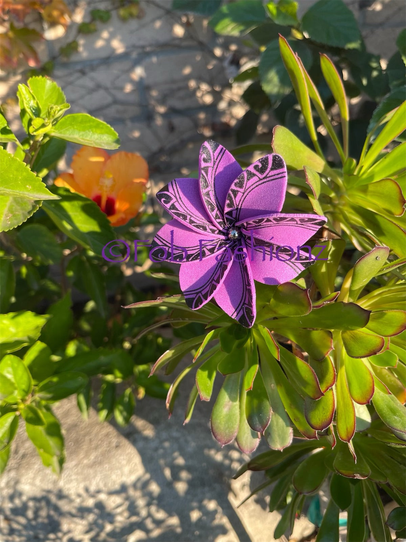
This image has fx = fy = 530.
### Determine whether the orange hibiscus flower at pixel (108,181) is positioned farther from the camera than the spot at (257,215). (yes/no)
Yes

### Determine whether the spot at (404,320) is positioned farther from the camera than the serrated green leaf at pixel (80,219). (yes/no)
No

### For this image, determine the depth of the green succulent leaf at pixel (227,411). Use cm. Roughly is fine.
33 cm

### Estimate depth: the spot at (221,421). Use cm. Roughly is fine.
32 cm

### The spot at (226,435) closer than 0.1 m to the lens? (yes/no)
No

